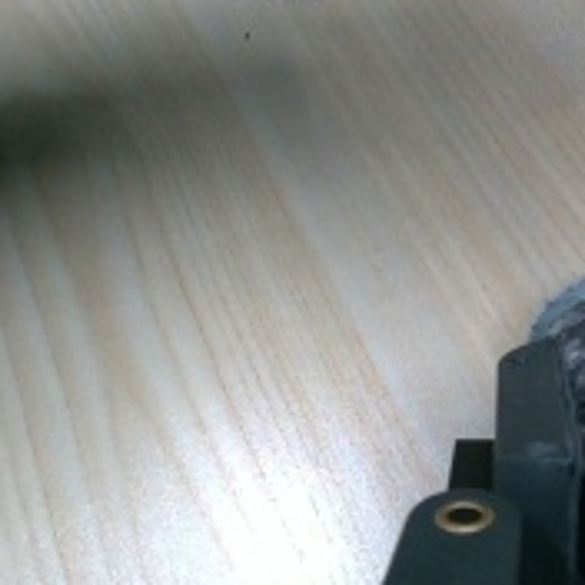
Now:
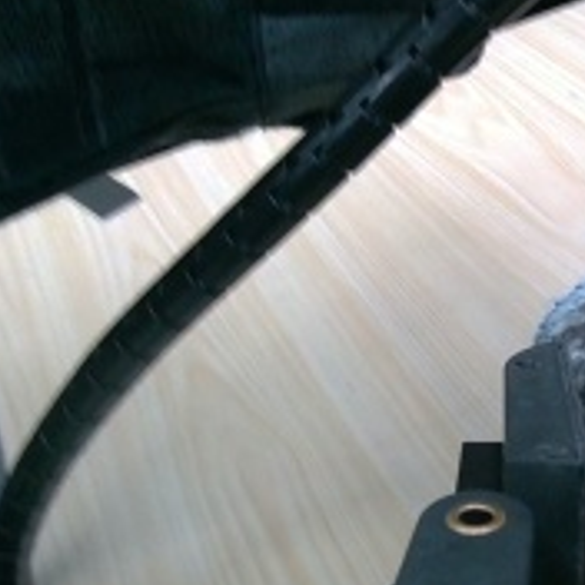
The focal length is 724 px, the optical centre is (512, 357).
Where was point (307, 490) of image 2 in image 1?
[157, 230]
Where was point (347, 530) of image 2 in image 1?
[221, 309]
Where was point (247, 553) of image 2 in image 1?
[39, 335]
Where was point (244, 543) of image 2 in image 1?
[34, 316]
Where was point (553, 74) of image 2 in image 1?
out of view
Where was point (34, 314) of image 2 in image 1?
out of view
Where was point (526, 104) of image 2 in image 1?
out of view
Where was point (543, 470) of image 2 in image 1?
on the gripper
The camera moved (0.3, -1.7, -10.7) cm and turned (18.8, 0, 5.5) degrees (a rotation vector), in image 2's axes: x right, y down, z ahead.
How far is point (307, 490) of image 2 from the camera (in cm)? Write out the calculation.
In image 1: (157, 230)
Lens distortion: small
Without the rotation = (157, 230) rotated by (-18.8, 0, -5.5) degrees = (156, 504)
Disparity in x = 156 − 307 = -151 px
Pixels from centre = 156 − 512 = -356 px
Depth = (focal length × move right − pixels from centre × move ahead) ÷ disparity = (724 × 0.3 − (-356) × (-10.7)) ÷ (-151) = (217.2 − 3809.2) ÷ (-151) = -3592 ÷ (-151) = 23.8 cm
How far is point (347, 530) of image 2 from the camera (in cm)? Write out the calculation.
In image 1: (221, 309)
Lens distortion: small
Without the rotation = (221, 309) rotated by (-18.8, 0, -5.5) degrees = (218, 581)
Disparity in x = 218 − 347 = -129 px
Pixels from centre = 218 − 512 = -294 px
Depth = (focal length × move right − pixels from centre × move ahead) ÷ disparity = (724 × 0.3 − (-294) × (-10.7)) ÷ (-129) = (217.2 − 3145.8) ÷ (-129) = -2928.6 ÷ (-129) = 22.7 cm
